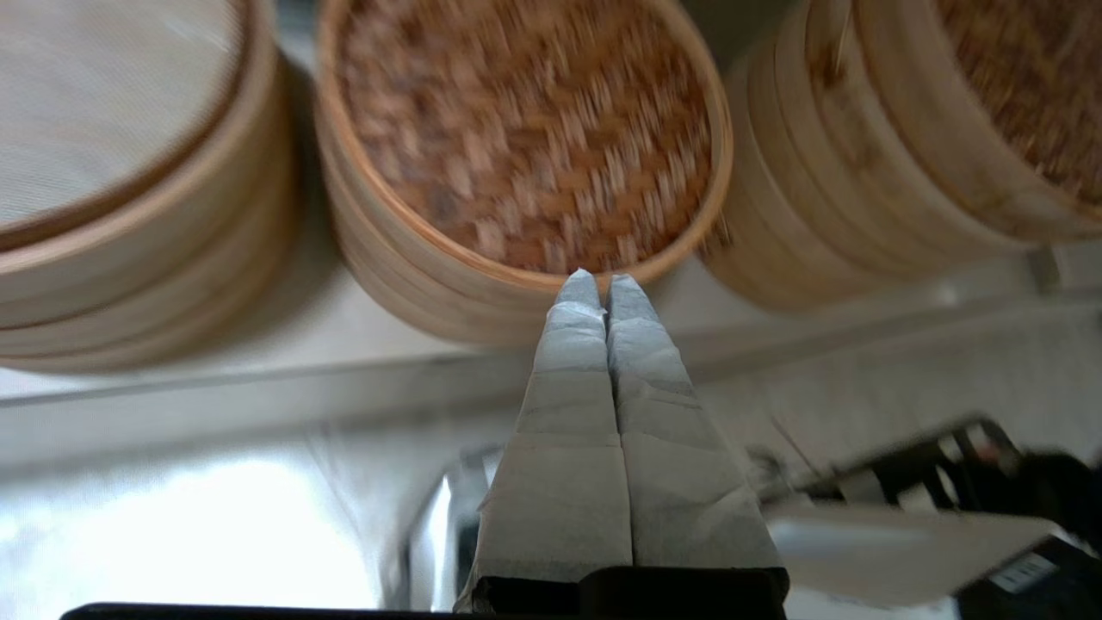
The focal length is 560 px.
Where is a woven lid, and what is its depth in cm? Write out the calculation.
Location: (526, 100)
Endpoints: (356, 136), (712, 136)
Size in pixels = 712 - 356 = 356 px
Actual size ≈ 23.5 cm
Depth = focal length * actual size / size in pixels = 560 * 23.5 / 356 = 37.0 cm
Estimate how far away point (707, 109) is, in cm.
39.3
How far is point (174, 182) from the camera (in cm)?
24.1
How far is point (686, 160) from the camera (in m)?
0.378
